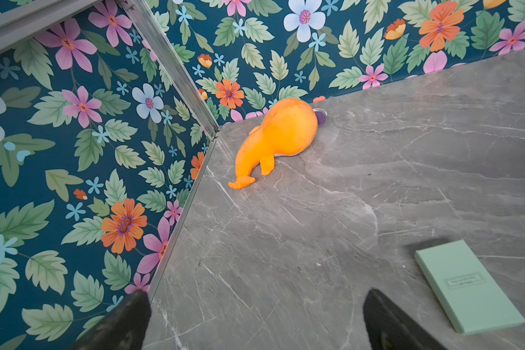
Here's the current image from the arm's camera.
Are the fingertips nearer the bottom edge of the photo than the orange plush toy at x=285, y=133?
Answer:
Yes
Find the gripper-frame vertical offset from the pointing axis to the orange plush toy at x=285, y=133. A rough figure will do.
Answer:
Down by 4 cm
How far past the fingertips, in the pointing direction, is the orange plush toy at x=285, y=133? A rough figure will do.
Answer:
Approximately 36 cm
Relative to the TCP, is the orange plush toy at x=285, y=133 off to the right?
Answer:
Yes
